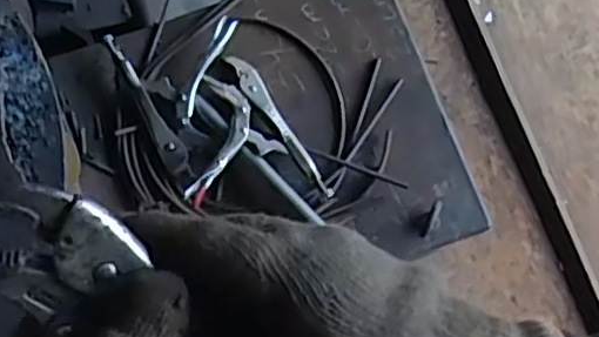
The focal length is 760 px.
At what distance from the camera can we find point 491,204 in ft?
4.270

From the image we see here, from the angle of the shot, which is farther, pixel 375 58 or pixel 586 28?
pixel 586 28

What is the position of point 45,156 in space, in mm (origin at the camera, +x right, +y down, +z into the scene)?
(-160, -7, 468)

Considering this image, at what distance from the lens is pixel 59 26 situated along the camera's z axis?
107.2 centimetres

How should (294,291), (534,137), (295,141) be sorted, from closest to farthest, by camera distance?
(294,291) → (295,141) → (534,137)

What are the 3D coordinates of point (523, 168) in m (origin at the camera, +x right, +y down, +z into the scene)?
(0.374, -0.001, 1.298)

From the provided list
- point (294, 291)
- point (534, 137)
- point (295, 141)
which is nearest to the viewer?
point (294, 291)

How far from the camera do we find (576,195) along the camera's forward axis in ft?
4.245

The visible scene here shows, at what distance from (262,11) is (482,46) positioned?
2.103ft

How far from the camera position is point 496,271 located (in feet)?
4.128

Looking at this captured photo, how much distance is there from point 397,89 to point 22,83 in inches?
16.48

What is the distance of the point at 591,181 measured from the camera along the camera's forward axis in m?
1.315

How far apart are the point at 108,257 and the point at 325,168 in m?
0.504

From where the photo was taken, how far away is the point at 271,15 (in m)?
0.811

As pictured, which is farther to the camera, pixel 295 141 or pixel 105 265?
pixel 295 141

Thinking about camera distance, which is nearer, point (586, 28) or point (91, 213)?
point (91, 213)

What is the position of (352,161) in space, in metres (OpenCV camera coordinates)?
(0.053, -0.007, 0.764)

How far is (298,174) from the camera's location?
75.2cm

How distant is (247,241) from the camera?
266 millimetres

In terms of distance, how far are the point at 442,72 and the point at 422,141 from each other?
62.4cm

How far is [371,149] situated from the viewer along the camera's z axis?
769 millimetres

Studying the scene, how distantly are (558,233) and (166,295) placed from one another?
3.644 feet

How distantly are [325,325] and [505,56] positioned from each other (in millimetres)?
1202
